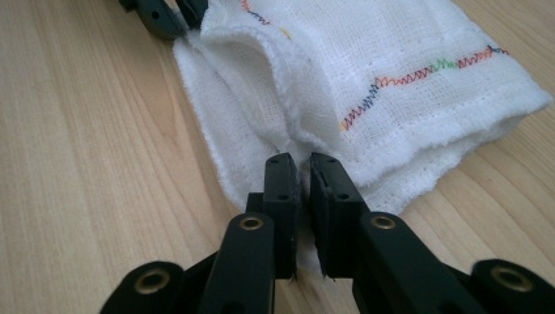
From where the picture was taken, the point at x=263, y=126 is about 9.8 cm away.
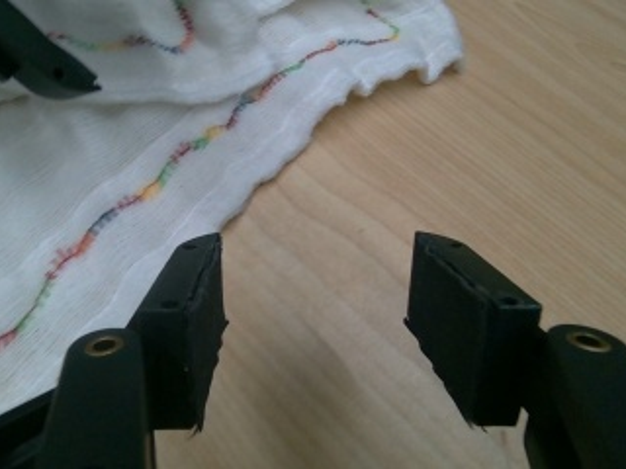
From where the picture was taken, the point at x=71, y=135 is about 14.8 cm away.
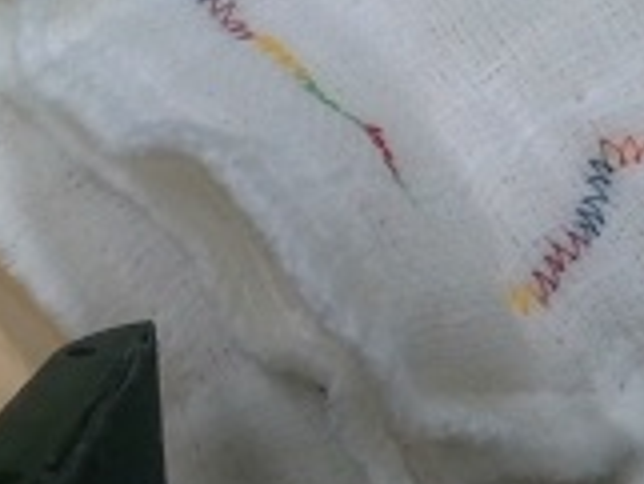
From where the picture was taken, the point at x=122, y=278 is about 12.3 cm away.
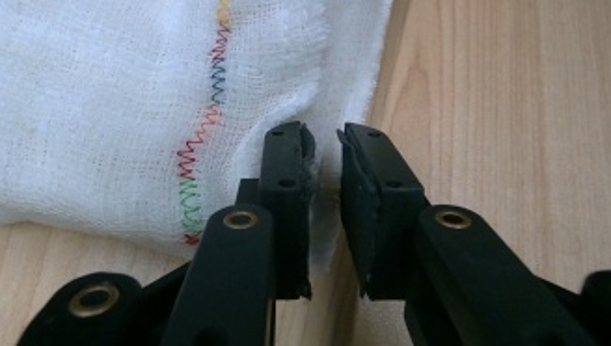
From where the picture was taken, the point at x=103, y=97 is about 9.3 cm away.
